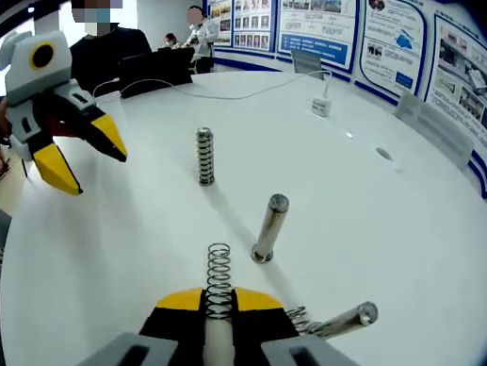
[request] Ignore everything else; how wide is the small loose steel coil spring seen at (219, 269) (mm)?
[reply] 16mm.
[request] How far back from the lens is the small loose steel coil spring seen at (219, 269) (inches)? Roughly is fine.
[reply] 5in.
